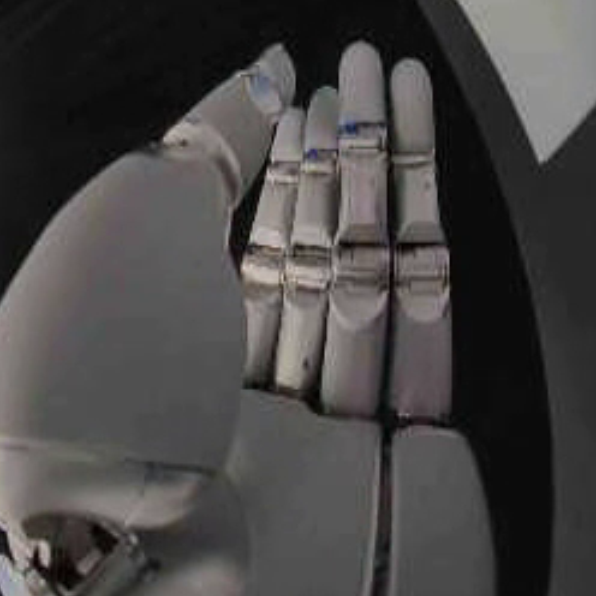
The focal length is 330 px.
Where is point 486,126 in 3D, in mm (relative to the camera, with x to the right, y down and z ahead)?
(148, -91, 217)

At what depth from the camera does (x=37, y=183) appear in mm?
774

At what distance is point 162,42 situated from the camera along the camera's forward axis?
713 millimetres

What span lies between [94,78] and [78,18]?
0.939ft

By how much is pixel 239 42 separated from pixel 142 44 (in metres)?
0.306

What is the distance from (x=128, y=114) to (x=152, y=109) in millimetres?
81

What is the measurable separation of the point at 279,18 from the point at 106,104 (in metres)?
0.530

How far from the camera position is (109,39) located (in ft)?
2.425

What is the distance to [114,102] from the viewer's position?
28.87 inches

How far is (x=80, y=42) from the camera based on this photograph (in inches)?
29.88

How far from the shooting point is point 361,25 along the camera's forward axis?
2.073 feet

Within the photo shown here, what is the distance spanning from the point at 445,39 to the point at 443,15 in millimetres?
17

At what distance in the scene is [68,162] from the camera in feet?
2.479

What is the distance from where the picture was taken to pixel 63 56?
0.770 metres

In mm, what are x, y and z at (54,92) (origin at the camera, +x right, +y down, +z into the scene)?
(-800, -528, 774)

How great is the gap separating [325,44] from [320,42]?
1.4 centimetres

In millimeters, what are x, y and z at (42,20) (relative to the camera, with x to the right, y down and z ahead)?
(-985, -857, 797)

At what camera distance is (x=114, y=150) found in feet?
2.381
